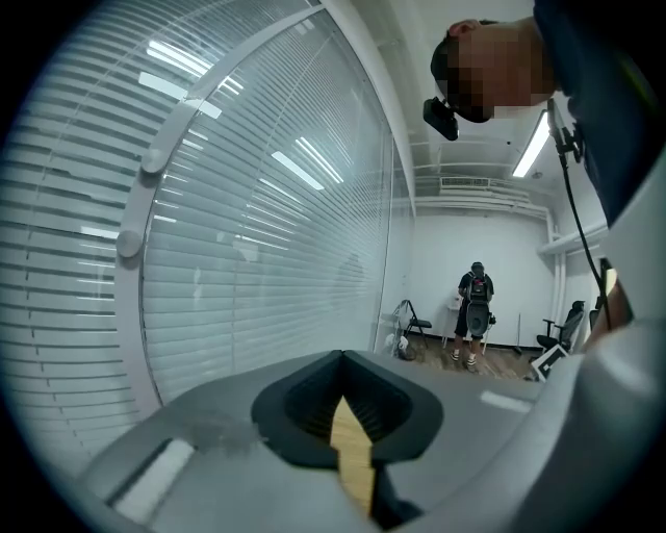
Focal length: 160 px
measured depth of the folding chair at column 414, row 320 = 253.0 cm
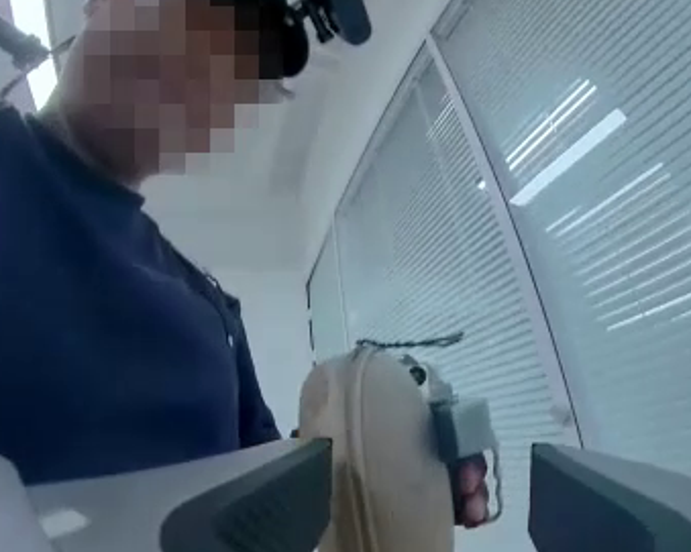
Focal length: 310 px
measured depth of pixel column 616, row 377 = 33.5 cm
